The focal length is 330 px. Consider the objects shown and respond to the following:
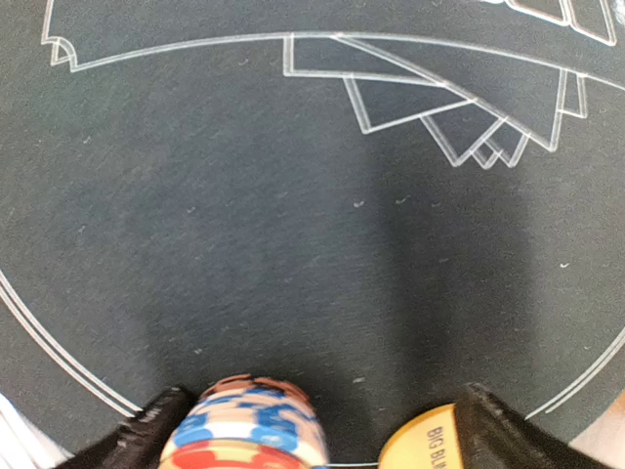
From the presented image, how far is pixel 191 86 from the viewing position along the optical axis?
78 mm

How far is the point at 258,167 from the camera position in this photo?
84mm

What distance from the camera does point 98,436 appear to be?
9.1cm

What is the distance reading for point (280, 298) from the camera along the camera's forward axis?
3.54 inches

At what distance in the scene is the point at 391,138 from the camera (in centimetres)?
8.6

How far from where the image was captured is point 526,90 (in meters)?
0.089

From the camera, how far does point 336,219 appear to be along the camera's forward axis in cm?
8.8

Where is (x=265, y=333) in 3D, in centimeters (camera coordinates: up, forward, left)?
(-2.9, 9.1, 1.5)

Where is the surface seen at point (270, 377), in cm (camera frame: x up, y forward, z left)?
(-4.4, 9.3, 1.4)

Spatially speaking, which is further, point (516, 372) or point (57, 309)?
point (516, 372)

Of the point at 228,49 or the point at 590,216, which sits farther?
the point at 590,216

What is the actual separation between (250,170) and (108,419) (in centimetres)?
10.2

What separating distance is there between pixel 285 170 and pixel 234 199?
15 millimetres

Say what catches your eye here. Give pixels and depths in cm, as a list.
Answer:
- orange round button (425, 445): 10.1 cm

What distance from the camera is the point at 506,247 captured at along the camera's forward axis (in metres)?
0.096

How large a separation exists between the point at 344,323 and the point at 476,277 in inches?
1.74

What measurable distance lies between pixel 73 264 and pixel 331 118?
0.087 meters
